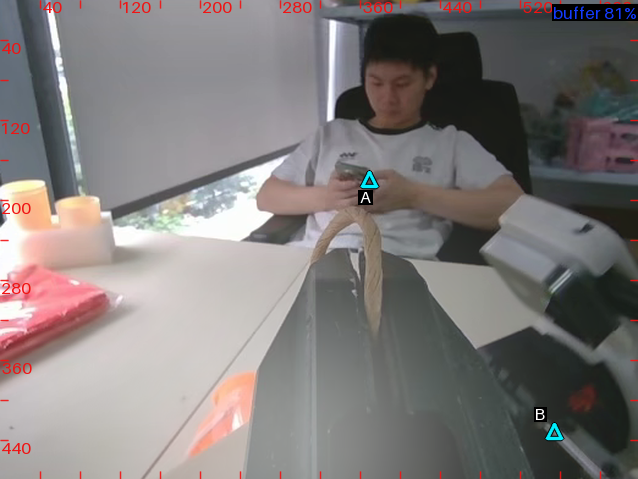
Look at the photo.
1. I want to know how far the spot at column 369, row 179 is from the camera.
~1046 mm
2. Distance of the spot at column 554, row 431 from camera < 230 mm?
yes
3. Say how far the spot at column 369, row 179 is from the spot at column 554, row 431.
~891 mm
